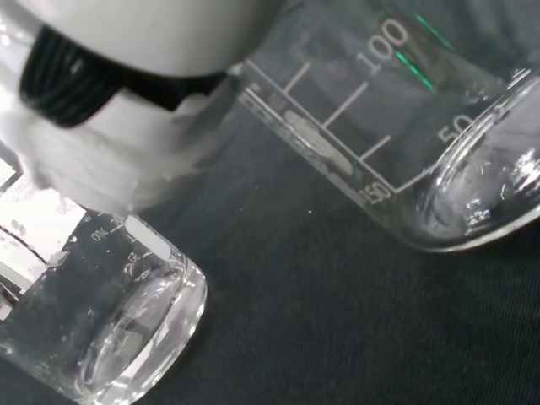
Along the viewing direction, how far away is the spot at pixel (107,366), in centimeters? 17.3 cm from the camera.
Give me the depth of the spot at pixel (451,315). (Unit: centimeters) I'd estimate 11.1 cm.
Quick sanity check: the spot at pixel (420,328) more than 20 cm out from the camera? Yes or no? no
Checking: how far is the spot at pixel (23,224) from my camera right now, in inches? The spot at pixel (23,224) sits about 6.4 in away.
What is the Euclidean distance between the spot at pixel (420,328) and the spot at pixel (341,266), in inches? Roughly 1.6 in.
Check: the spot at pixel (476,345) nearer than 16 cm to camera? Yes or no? yes
